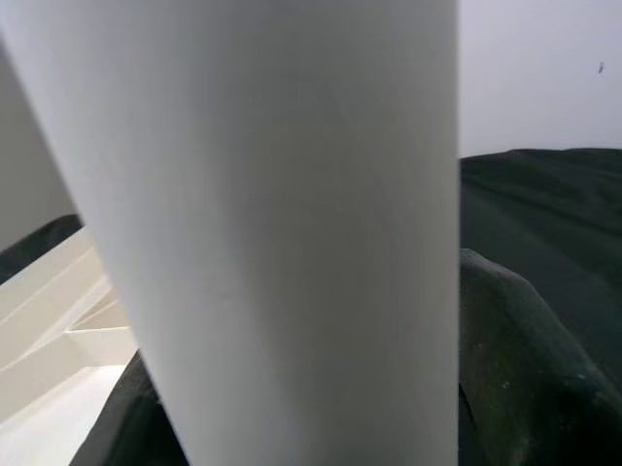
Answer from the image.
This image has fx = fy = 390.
[request] quick check: pixel (496, 154) or pixel (164, 29) closer to cam?
[reply] Pixel (164, 29) is nearer the lens.
[request] dist pixel (496, 154) to pixel (266, 165)?
[reply] About 0.523 m apart.
[request] How far is pixel (261, 370) from me, looking through this camera?
[reply] Looks like 0.060 m.
[request] Can you tell how far pixel (427, 23) is from the camera?
[reply] Approximately 0.049 m.
[request] Which has the lower depth value, pixel (157, 274) or pixel (66, 385)?
[reply] Closer: pixel (157, 274)
[request] Estimate the camera's range to pixel (266, 165).
[reply] Somewhere near 0.050 m.
[request] I want to know how far pixel (157, 274) is from pixel (427, 23).
[reply] Just about 0.050 m.
